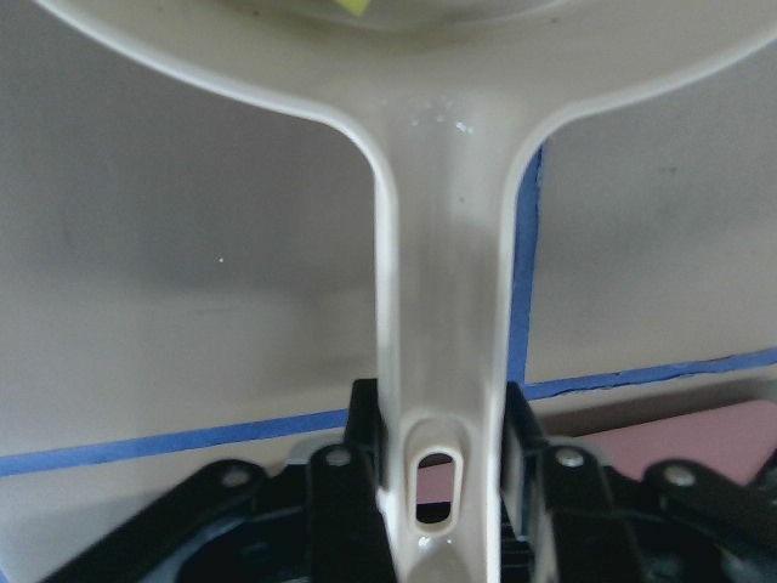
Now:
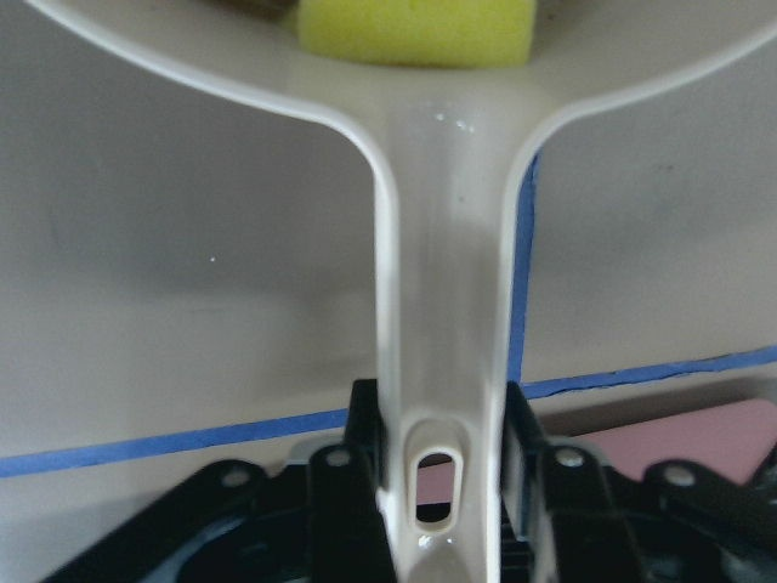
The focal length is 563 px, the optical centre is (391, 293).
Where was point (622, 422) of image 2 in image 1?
[625, 422]
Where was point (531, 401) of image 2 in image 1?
[534, 401]
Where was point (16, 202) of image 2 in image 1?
[28, 203]
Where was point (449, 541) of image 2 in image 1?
[449, 541]
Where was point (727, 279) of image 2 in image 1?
[730, 281]
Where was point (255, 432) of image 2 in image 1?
[261, 431]
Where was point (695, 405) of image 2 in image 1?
[698, 406]
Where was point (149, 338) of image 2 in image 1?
[158, 337]
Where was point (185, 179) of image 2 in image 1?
[194, 180]
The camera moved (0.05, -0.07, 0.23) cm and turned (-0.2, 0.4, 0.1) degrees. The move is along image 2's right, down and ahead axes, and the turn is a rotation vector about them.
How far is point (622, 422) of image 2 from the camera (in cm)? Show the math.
Match in image 1: (625, 422)
Lens distortion: small
Corrected for the turn = (625, 422) rotated by (0.2, -0.4, -0.1) degrees = (620, 419)
Disparity in y = 419 - 422 = -3 px, too small to triangulate
Depth by eye ~ 25.6 cm
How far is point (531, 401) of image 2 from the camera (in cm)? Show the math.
Match in image 1: (534, 401)
Lens distortion: small
Corrected for the turn = (534, 401) rotated by (0.2, -0.4, -0.1) degrees = (530, 399)
Disparity in y = 399 - 401 = -2 px, too small to triangulate
Depth by eye ~ 24.0 cm
